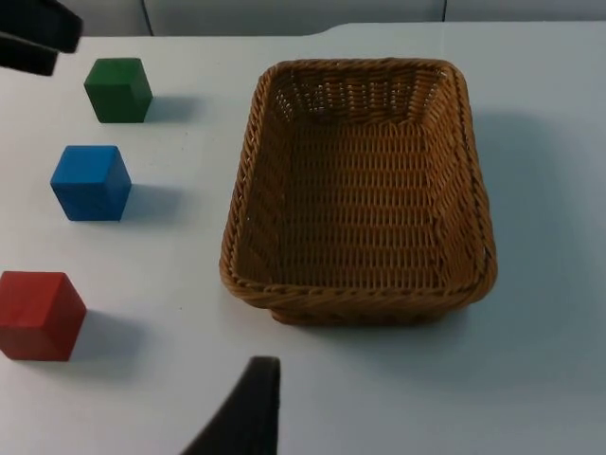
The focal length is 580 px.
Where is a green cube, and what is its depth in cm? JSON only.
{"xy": [116, 85], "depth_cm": 60.5}
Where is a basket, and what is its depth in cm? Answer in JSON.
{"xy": [358, 222], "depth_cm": 51.7}
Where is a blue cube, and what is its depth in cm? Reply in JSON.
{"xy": [91, 180], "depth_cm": 50.7}
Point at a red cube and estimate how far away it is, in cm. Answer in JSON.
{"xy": [43, 310], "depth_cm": 41.3}
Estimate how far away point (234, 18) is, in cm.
80.7
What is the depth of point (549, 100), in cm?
62.3
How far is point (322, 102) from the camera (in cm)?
60.0
